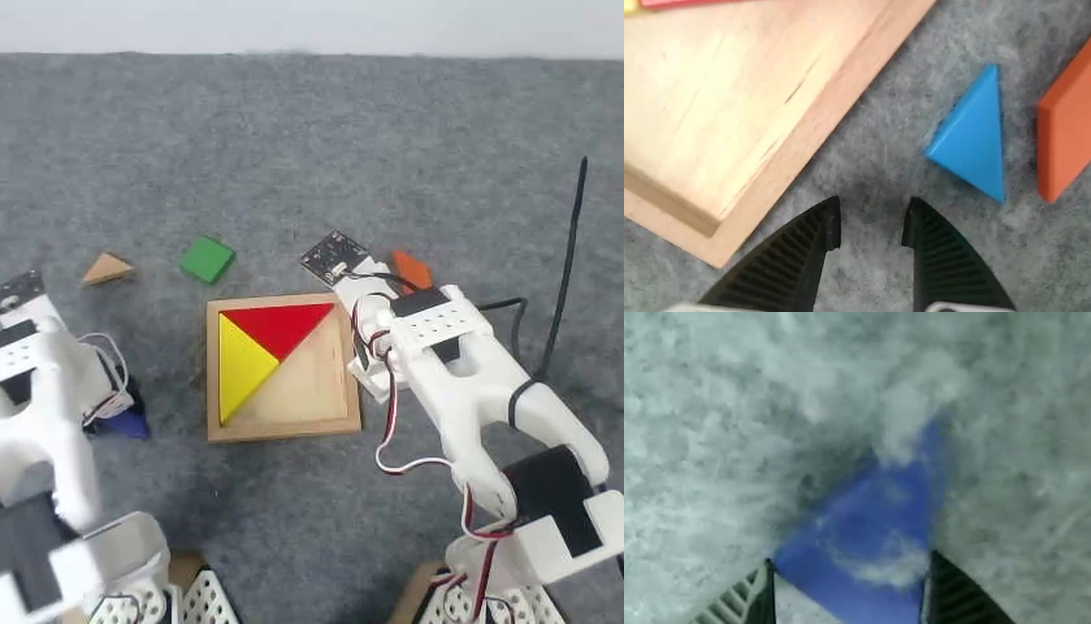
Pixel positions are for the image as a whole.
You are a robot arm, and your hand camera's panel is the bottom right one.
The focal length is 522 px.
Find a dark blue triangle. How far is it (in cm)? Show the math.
Location: (867, 544)
Edge pixels: (839, 619), (944, 475)
Size in the image = sqrt((944 - 839)^2 + (619 - 475)^2) = 178 px
True size ≈ 4.0 cm
Depth = focal length * true size / size in the image = 522 * 4.0 / 178 = 11.7 cm
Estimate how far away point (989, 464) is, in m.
0.106
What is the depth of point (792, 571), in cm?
11.7
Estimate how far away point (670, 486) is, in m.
0.109
